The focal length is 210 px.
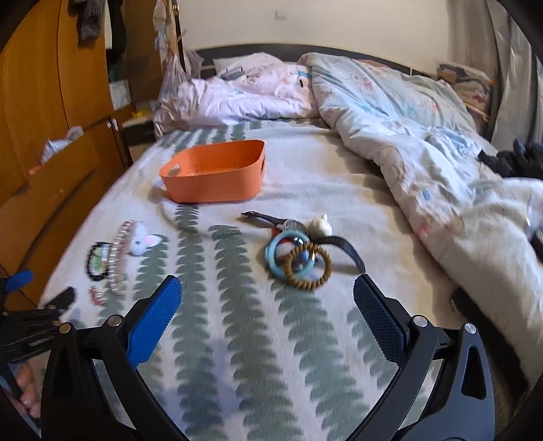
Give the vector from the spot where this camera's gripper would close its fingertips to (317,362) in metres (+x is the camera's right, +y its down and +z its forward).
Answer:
(0.044, 0.096, 0.027)

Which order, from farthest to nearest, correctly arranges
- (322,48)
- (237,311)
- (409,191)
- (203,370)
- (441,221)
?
(322,48)
(409,191)
(441,221)
(237,311)
(203,370)

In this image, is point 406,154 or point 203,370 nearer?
point 203,370

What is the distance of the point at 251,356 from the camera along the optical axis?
0.168 metres

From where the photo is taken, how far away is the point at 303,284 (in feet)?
0.737

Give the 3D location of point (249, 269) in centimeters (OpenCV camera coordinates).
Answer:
(-2.3, 6.4, 25.4)

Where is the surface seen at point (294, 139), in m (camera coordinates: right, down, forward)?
(0.080, -0.241, 0.611)

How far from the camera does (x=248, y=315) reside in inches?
8.05

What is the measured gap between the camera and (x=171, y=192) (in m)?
0.362

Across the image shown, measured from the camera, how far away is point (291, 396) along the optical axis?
0.132 m

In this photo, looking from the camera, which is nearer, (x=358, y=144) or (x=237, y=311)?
(x=237, y=311)

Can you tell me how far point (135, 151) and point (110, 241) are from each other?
1.340 m

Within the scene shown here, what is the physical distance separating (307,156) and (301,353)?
0.453m

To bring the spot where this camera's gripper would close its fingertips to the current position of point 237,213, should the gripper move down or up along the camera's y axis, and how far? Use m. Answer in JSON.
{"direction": "up", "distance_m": 0.043}

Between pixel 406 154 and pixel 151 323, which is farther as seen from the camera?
pixel 406 154

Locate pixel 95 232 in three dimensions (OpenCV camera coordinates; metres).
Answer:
(-0.338, 0.029, 0.309)

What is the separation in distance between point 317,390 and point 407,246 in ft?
0.784

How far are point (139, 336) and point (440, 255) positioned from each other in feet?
1.095

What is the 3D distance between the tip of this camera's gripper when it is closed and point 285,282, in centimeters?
11.4

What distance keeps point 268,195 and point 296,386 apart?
298 mm

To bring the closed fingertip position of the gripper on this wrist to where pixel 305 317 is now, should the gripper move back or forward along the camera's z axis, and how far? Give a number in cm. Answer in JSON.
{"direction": "forward", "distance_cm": 6.3}

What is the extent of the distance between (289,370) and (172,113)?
919 millimetres

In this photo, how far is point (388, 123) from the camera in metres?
0.659

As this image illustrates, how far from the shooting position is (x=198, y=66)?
101.6 cm

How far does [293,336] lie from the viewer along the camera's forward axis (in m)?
0.179

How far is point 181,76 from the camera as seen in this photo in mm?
959

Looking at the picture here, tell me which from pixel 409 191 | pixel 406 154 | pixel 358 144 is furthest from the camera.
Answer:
pixel 358 144
